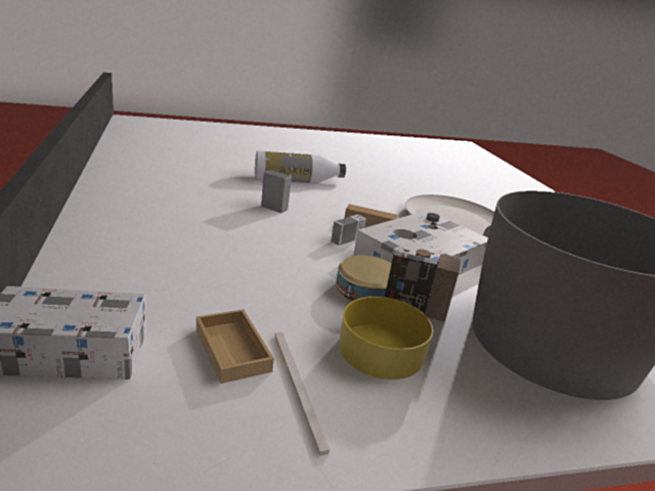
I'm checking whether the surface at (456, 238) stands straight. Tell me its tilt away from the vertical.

90 deg.

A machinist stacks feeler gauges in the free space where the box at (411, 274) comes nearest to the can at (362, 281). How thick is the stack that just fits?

0.4in.

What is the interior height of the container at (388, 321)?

1.5in.

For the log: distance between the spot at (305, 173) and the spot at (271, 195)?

6.1in.

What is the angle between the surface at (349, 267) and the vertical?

89 deg.

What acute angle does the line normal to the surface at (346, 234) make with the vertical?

90 deg.

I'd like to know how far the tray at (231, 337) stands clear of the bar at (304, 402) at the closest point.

0.6in.

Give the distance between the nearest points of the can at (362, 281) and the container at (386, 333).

1.4in.

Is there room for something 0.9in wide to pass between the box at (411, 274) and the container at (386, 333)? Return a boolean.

False

